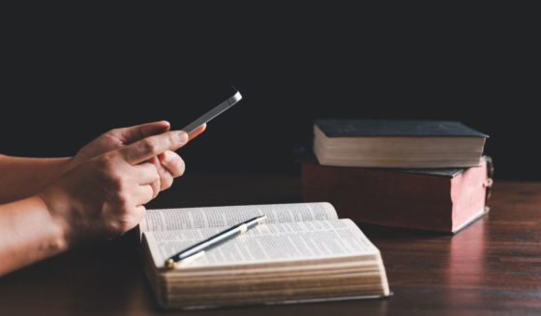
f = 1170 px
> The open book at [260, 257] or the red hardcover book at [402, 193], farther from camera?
The red hardcover book is the more distant one.
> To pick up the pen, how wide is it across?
I'd say 0.01 m.
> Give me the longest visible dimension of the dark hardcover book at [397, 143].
I'd say 0.19 m.
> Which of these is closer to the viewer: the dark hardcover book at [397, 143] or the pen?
The pen is closer to the camera.
